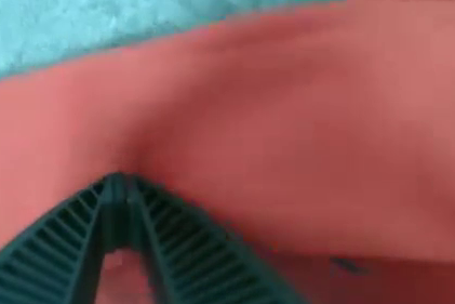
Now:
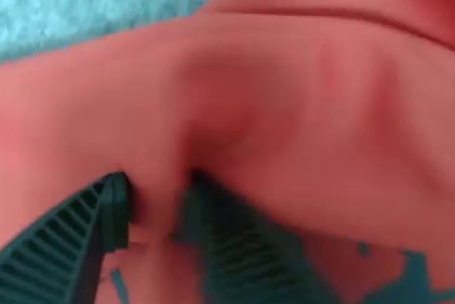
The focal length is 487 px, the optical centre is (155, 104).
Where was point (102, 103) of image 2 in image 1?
[227, 88]
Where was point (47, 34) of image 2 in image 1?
[159, 20]
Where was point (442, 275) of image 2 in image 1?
out of view
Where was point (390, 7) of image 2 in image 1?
out of view
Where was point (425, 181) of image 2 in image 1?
out of view
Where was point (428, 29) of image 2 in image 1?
out of view
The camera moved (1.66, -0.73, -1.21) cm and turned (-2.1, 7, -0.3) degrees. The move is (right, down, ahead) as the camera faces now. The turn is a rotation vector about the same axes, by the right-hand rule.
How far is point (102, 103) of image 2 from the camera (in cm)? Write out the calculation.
Match in image 1: (227, 88)
Lens distortion: small
Corrected for the turn = (227, 88) rotated by (2.1, -7, 0.3) degrees = (167, 71)
Shift in x = 167 - 102 = 65 px
Pixels from centre = 167 - 155 = 12 px
Depth = (focal length × move right - pixels from centre × move ahead) / shift = (487 × 1.66 - 12 × (-1.21)) / 65 = (808.42 - (-14.52)) / 65 = 822.94 / 65 = 12.7 cm
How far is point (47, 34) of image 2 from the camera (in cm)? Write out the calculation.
Match in image 1: (159, 20)
Lens distortion: small
Corrected for the turn = (159, 20) rotated by (2.1, -7, 0.3) degrees = (100, 1)
Shift in x = 100 - 47 = 53 px
Pixels from centre = 100 - 155 = -55 px
Depth = (focal length × move right - pixels from centre × move ahead) / shift = (487 × 1.66 - (-55) × (-1.21)) / 53 = (808.42 - 66.55) / 53 = 741.87 / 53 = 14.0 cm
